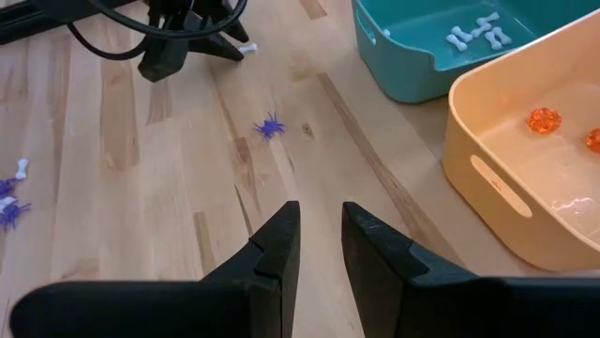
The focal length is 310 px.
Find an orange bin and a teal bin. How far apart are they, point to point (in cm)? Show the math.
Orange bin: at (502, 176), depth ≈ 17.6 cm
Teal bin: at (413, 60), depth ≈ 24.1 cm
Gap across the image ≈ 9.4 cm
Depth gap = 24.1 - 17.6 = 6.5 cm
Total distance = √(gap across the image² + depth gap²) = √(9.4² + 6.5²) = 11.4 cm
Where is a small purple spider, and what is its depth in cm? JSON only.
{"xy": [272, 127], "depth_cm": 31.2}
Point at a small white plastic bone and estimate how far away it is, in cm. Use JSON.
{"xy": [461, 46], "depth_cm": 32.3}
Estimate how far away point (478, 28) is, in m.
0.34
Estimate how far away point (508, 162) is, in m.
0.25
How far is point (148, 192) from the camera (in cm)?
29.2
